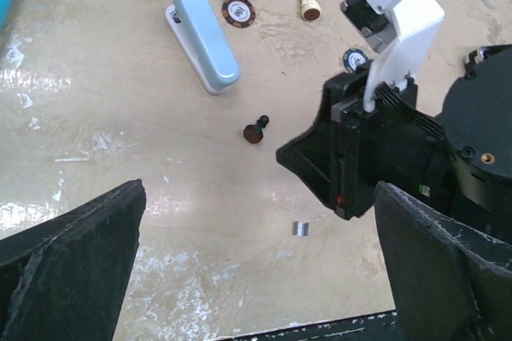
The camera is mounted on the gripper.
Centering the tool tip on the black pawn @ <254, 130> calls for a sideways translation of 18 millimetres to the left.
The camera sees the black pawn @ <254, 130> at a depth of 399 millimetres.
